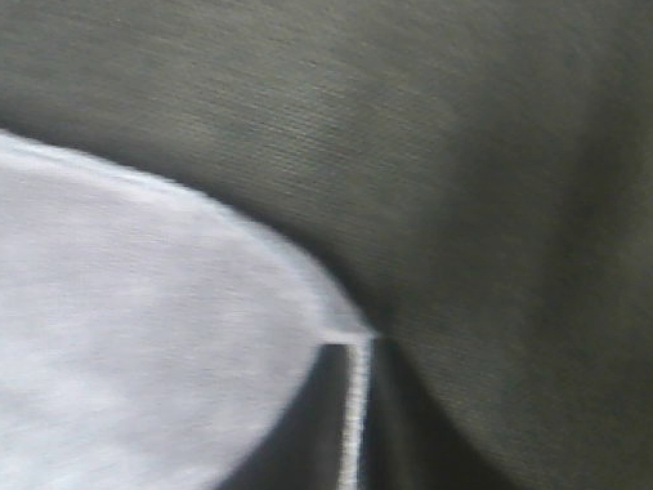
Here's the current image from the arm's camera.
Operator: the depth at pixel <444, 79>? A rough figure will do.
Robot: 7 in
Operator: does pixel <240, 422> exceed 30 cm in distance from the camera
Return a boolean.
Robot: False
